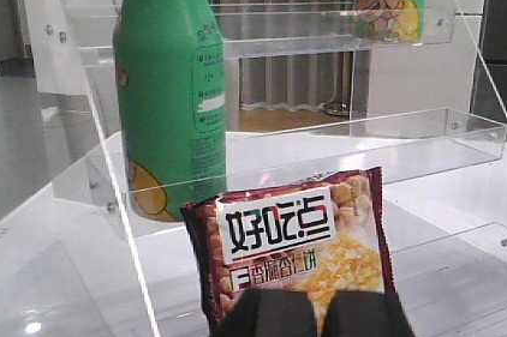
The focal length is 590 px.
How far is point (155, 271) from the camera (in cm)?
52.2
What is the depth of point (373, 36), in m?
0.516
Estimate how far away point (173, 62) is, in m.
0.341
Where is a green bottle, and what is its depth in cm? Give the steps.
Position in the image: (167, 40)
Edges: (117, 81), (224, 74)
Size in pixels = √((224 − 117)² + (81 − 74)²) = 107 px
Physical size ≈ 6.3 cm
Depth = focal length × physical size ÷ size in pixels = 590 × 6.3 ÷ 107 = 34.7 cm
